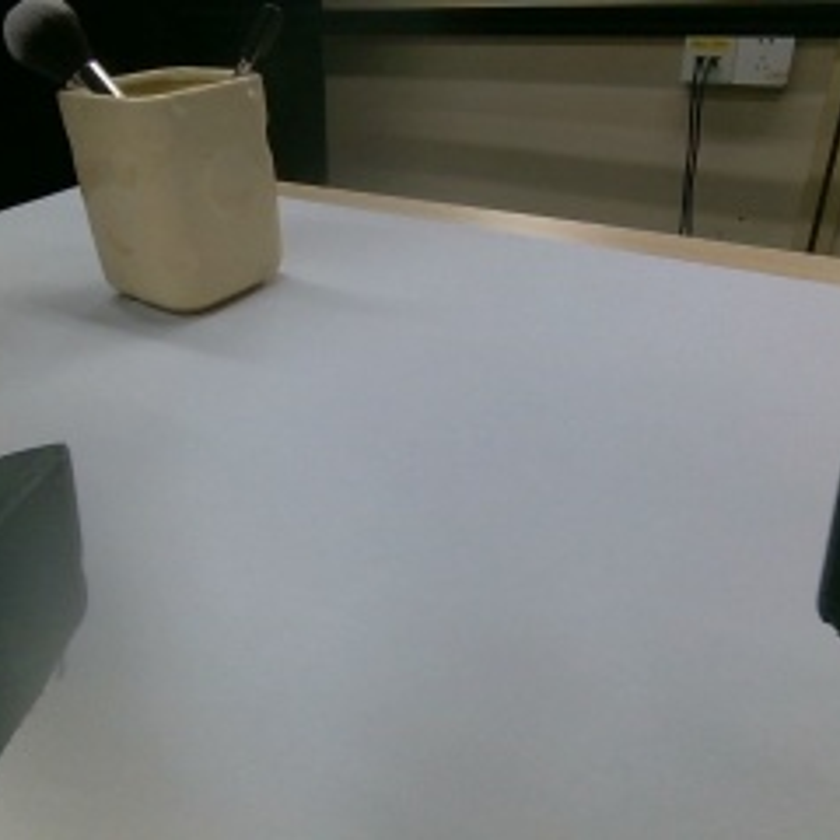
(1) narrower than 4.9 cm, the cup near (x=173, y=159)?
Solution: No.
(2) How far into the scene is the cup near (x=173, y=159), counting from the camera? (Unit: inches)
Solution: Approximately 13.9 in.
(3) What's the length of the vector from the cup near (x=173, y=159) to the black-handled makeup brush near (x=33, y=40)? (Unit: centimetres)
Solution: Approximately 8.7 cm.
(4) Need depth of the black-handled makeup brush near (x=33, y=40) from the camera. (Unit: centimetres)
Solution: Approximately 35.3 cm.
